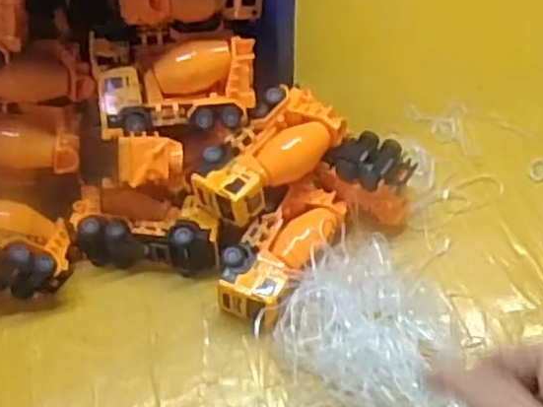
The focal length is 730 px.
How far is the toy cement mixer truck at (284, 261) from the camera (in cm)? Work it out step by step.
Edge pixels: (321, 189), (226, 313)
Real span ≈ 10.5 cm
Span in the image = √((321 - 226)² + (313 - 189)²) = 156 px
Depth = focal length × real span / span in the image = 730 × 10.5 / 156 = 49.1 cm
